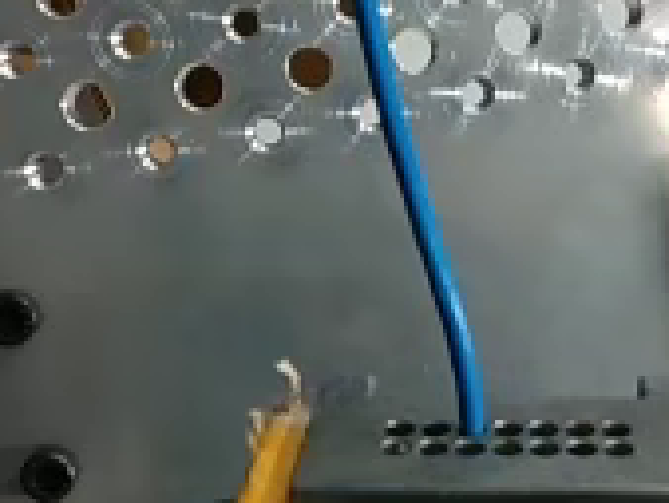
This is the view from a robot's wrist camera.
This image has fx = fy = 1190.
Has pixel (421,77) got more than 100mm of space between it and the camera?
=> Yes.
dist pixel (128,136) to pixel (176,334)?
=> About 38mm, straight-line.
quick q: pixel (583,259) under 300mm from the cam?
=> Yes.
